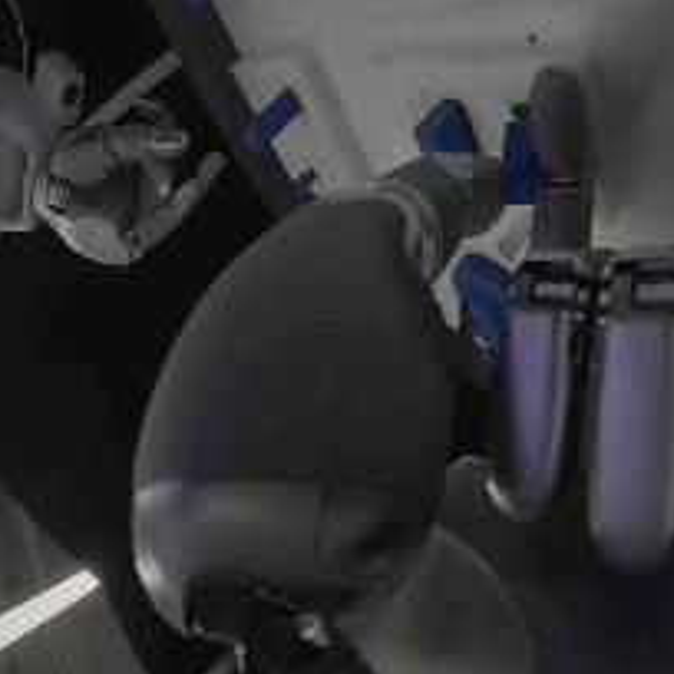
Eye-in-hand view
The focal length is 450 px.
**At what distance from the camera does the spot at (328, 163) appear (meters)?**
Approximately 0.30 m.

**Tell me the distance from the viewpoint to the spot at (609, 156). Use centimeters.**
Approximately 11 cm.

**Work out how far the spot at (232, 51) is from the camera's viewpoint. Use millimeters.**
Approximately 406 mm.

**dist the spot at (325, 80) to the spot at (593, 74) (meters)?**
Approximately 0.18 m.

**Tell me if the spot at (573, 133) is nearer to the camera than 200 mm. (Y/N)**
Y.

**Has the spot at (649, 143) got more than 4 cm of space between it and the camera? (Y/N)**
Y.

